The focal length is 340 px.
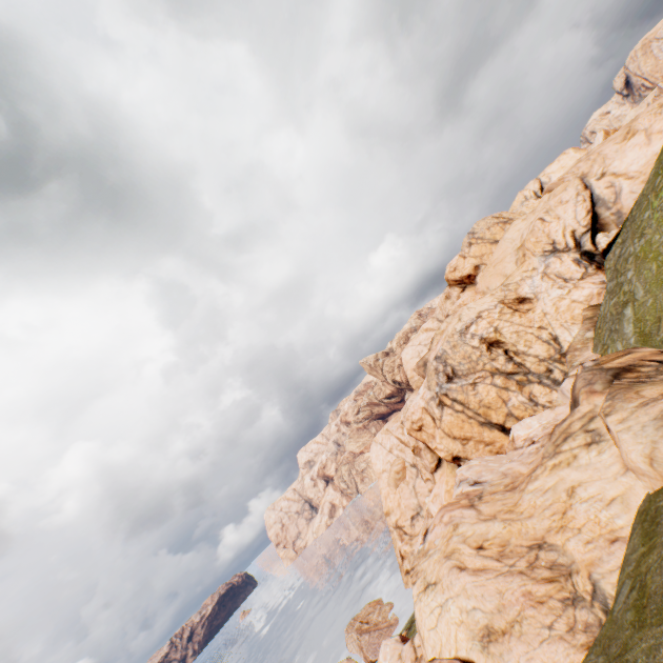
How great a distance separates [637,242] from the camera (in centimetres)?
2439

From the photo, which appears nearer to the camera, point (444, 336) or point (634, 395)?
point (634, 395)

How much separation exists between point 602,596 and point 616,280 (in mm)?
23059

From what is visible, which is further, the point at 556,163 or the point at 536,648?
the point at 556,163

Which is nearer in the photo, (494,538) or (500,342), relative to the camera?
(494,538)

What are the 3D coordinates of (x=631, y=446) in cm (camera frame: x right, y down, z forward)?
(1267, 484, 1402)

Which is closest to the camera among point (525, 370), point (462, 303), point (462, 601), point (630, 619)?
point (630, 619)

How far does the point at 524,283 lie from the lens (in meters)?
39.4

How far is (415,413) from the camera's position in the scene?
45.6 meters

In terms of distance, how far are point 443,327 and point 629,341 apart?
34.0 metres

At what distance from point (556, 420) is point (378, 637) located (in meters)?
43.7

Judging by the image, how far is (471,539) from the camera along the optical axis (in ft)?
57.9

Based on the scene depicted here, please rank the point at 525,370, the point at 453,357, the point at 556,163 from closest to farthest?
1. the point at 525,370
2. the point at 453,357
3. the point at 556,163

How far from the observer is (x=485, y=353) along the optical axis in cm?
3721

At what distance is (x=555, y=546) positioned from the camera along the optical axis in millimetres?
14795

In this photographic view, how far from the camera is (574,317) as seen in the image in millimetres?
34272

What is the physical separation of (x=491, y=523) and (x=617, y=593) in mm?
6674

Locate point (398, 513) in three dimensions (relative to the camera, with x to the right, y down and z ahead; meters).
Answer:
(12.87, 34.06, 62.85)

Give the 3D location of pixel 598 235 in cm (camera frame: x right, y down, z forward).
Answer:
(2847, -1017, 3557)

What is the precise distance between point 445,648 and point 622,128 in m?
47.6

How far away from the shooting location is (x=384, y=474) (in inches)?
2626

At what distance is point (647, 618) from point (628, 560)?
10.8ft

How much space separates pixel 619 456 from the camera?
1591 centimetres
